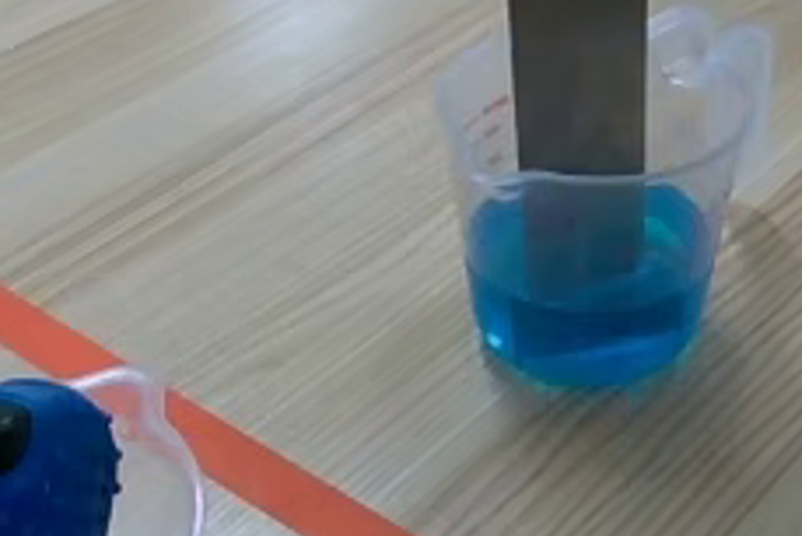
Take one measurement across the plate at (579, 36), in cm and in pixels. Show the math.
Actual size ≈ 4.0 cm
Edge pixels: (509, 21), (646, 21)
Size in pixels = 646 - 509 = 137 px
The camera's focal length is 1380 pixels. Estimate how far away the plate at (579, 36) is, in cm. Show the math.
Distance from the camera = focal length × actual size / size in pixels = 1380 × 4.0 / 137 = 40.3 cm
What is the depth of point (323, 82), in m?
0.583
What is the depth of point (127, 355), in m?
0.455
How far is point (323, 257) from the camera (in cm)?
49.4
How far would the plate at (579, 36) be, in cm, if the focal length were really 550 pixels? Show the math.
Distance from the camera = focal length × actual size / size in pixels = 550 × 4.0 / 137 = 16.1 cm
